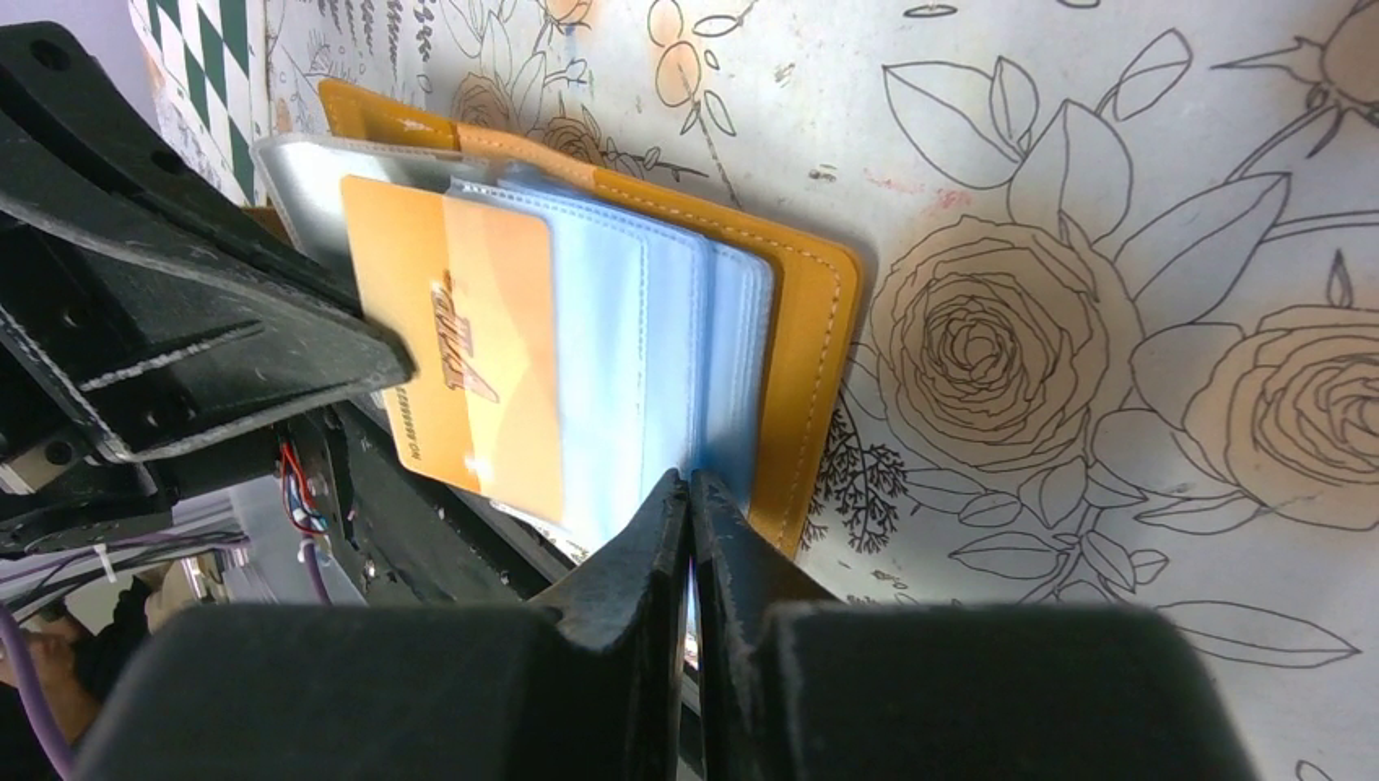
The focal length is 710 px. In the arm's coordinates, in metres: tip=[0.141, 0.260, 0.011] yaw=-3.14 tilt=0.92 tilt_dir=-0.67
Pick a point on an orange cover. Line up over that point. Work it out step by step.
Orange cover: pixel (817, 267)
Spot straight below the gripper: (720, 472)
Gap right in the image: about 0.026 m
Gap up in the image: about 0.049 m
Image right, in the arm's axes = (cos(yaw), sin(yaw)) = (cos(-3.14), sin(-3.14)) = (-1.000, -0.002)
Image up, in the arm's axes = (-sin(yaw), cos(yaw)) = (0.002, -1.000)
Move = gap right * image right + gap up * image up = 0.026 * (-1.000, -0.002) + 0.049 * (0.002, -1.000) = (-0.026, -0.049) m
New position = tip + move = (0.141, 0.260) + (-0.026, -0.049) = (0.115, 0.211) m
Length of the move = sqrt((-0.026)^2 + (-0.049)^2) = 0.055 m
Lined up already (within 0.02 m)? 0.055 >= 0.02, so no
